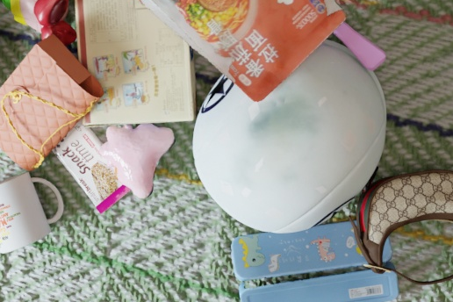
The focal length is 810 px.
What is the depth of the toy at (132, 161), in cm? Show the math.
Edge pixels: (165, 127), (134, 195)
Actual size ≈ 10.2 cm
Size in the image = √((165 − 134)² + (195 − 127)²) = 75 px
Distance from the camera = focal length × actual size ÷ size in the image = 810 × 10.2 ÷ 75 = 110.2 cm
